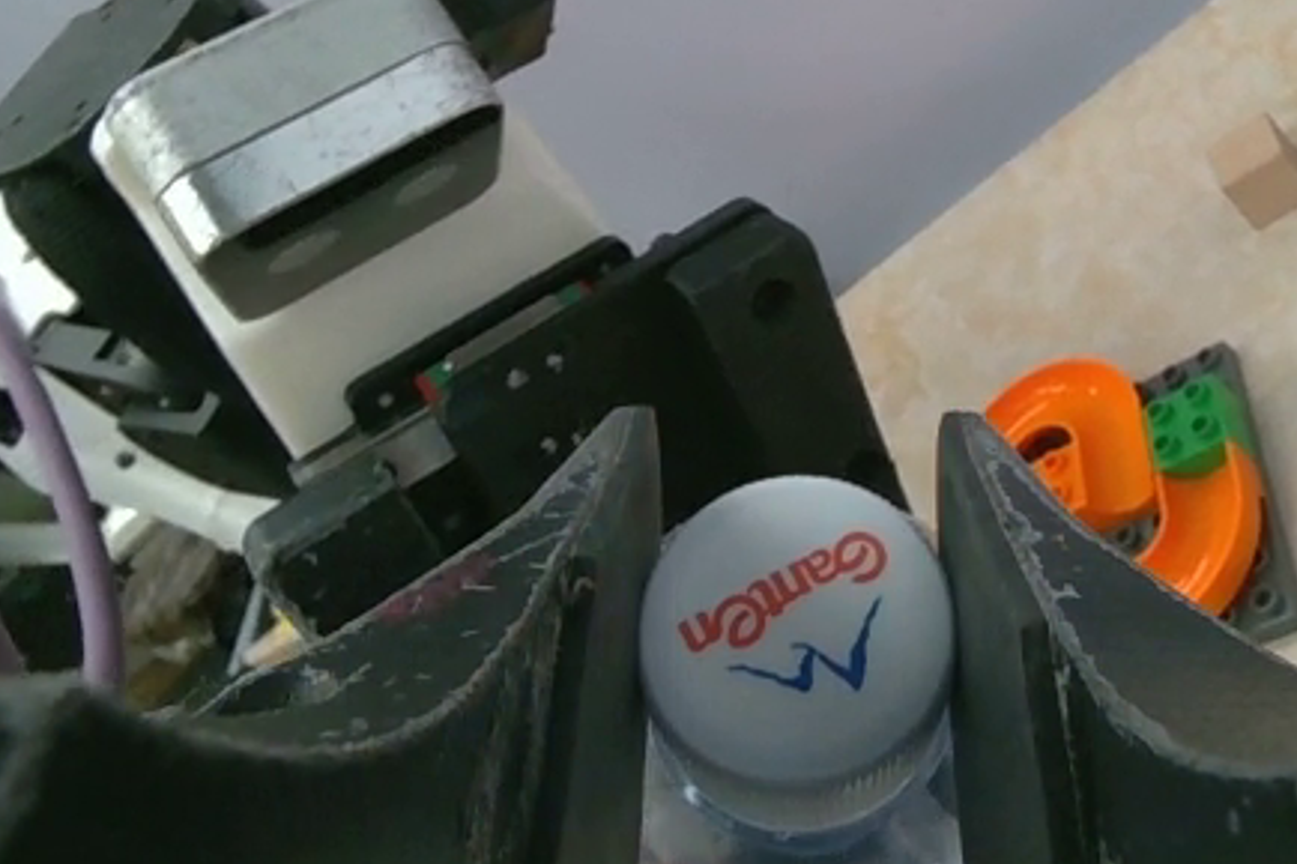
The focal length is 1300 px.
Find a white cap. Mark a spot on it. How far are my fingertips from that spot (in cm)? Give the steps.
Where the fingertips would meet: at (808, 444), depth: about 14.9 cm
White cap: at (793, 608), depth: about 12.2 cm
Ahead = object depth - fingertip depth = 12.2 - 14.9 = -2.7 cm
Right of the fingertips: about -0.1 cm
Down from the fingertips: about 1.2 cm
Straight-line distance = sqrt(ahead^2 + right^2 + down^2) = sqrt((-2.7)^2 + (-0.1)^2 + 1.2^2) = 3.0 cm
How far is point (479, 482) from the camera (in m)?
0.193
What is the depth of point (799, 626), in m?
0.121
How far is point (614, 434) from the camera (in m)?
0.133
